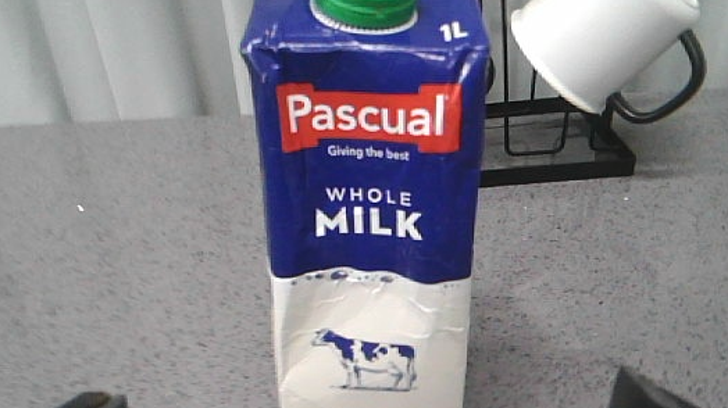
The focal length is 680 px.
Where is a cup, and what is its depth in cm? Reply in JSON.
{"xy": [592, 29], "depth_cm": 42.5}
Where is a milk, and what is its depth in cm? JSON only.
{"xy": [370, 115], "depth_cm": 20.2}
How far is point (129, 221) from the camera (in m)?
0.499
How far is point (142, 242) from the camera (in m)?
0.475
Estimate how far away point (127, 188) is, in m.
0.543
